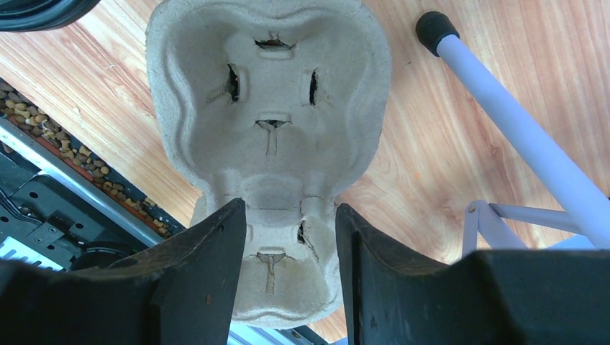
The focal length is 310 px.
Operator: How far is pixel [255, 200] from me, looking through this camera? A rough figure will do.
Robot: 17 centimetres
Operator: How far is the pulp cup carrier at [270, 108] from me, looking through this camera? A rough figure will do.
Robot: 18 centimetres
Operator: How far is pixel [225, 315] from me, looking through this camera? A rough figure will do.
Robot: 11 centimetres
Operator: How far is pixel [547, 136] from me, looking through this camera? A rough figure will do.
Robot: 13 centimetres
